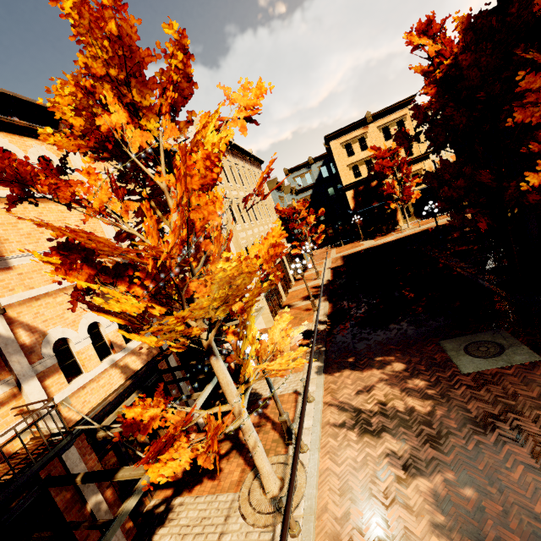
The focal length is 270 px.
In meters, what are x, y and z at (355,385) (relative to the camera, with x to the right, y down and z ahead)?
(3.01, 4.06, 9.59)

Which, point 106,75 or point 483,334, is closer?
point 106,75

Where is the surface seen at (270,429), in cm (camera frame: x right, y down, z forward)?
(-1, 522, 887)

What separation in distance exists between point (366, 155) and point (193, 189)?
124 ft

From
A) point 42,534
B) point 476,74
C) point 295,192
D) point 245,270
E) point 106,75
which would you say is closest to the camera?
point 245,270

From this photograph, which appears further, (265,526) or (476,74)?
(476,74)

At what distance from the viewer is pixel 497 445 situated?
5949 millimetres

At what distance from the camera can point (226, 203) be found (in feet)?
57.7

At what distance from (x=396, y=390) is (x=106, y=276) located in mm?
8717

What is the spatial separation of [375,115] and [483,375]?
36059 millimetres

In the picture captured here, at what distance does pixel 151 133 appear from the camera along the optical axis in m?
5.37

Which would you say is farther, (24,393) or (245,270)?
(24,393)

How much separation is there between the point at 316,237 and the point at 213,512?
86.8 feet

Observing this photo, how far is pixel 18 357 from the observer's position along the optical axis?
580cm

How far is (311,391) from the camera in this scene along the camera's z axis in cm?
991

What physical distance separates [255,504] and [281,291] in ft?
54.6

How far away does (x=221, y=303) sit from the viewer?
469 centimetres

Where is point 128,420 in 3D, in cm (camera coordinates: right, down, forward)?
(-260, 273, 493)

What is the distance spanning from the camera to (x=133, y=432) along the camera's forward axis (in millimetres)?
4871

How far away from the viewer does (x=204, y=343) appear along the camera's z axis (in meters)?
5.91

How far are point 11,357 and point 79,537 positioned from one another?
4.20 meters

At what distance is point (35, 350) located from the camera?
6.25 m

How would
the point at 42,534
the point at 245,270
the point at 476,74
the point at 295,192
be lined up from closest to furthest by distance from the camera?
the point at 245,270 → the point at 42,534 → the point at 476,74 → the point at 295,192
